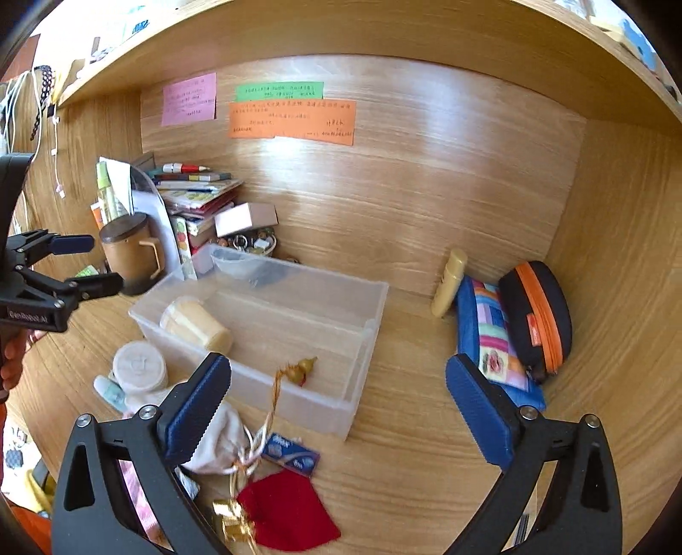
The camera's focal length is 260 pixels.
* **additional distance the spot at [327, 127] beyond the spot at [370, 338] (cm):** 9
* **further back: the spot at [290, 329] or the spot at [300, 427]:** spot at [290, 329]
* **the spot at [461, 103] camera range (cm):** 24
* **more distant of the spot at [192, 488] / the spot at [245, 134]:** spot at [245, 134]
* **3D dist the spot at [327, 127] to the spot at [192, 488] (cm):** 43
